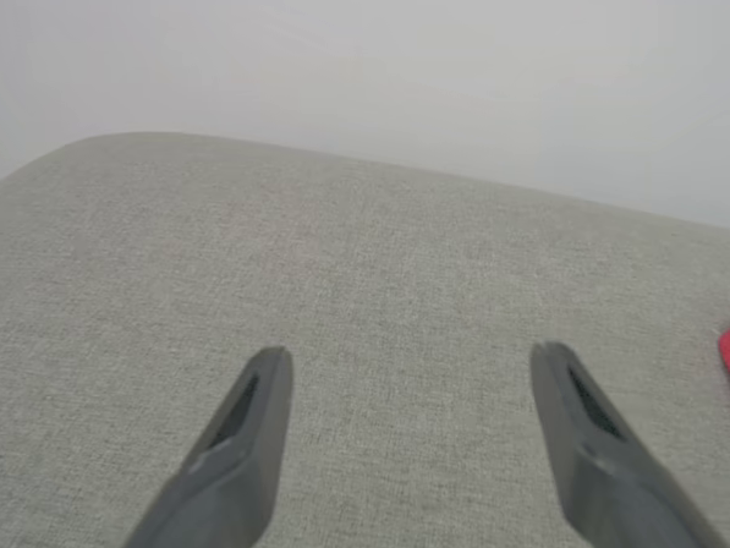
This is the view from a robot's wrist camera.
Operator: Tell me the distance from the viewpoint to the spot at (124, 366). Tell me briefly.
Robot: Approximately 27.4 cm.
Operator: Estimate depth: the spot at (360, 283). Tell me briefly.
Robot: The camera is 32.5 cm from the spot at (360, 283).
Operator: Ranking the spot at (587, 44) and the spot at (405, 401) by distance from the camera, which comes out farther? Tell me briefly.
Robot: The spot at (587, 44) is the farther one.
Operator: Which is the closer of the two, the spot at (662, 334) or the spot at (662, 248)? Tell me briefly.
Robot: The spot at (662, 334) is closer to the camera.
Operator: Please report the distance between the lens and the spot at (526, 229). Tell me briefly.
Robot: Maybe 37.8 cm.
Operator: how far is it the spot at (405, 401) to the spot at (124, 366)
Tell me briefly.
Robot: roughly 12.6 cm
